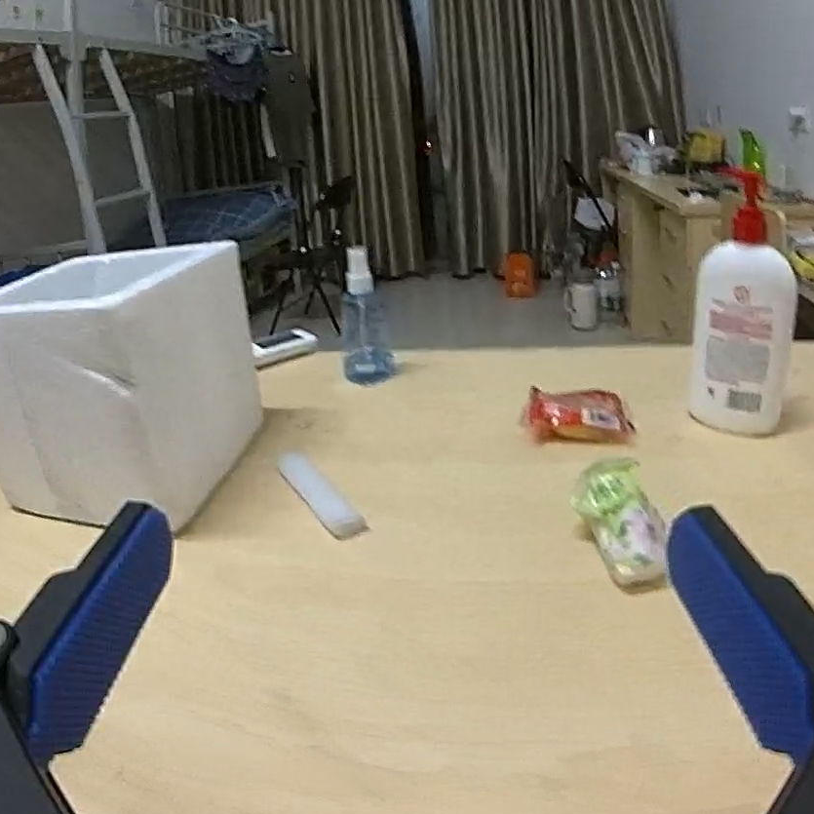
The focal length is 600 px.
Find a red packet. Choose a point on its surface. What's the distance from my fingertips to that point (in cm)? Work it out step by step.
Where the fingertips would meet: pixel (422, 502), depth ≈ 12.9 cm
Red packet: pixel (578, 414), depth ≈ 42.6 cm
Forward = object depth - fingertip depth = 42.6 - 12.9 = 29.7 cm
Right of the fingertips ≈ 11.7 cm
Down from the fingertips ≈ 2.0 cm
Total distance = sqrt(forward^2 + right^2 + down^2) = sqrt(29.7^2 + 11.7^2 + 2.0^2) = 32.0 cm
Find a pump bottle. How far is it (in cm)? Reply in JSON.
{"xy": [741, 336], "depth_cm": 38.4}
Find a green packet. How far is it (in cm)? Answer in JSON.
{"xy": [622, 519], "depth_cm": 29.0}
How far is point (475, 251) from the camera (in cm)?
375.3
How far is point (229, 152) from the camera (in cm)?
379.5
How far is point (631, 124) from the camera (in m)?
3.303
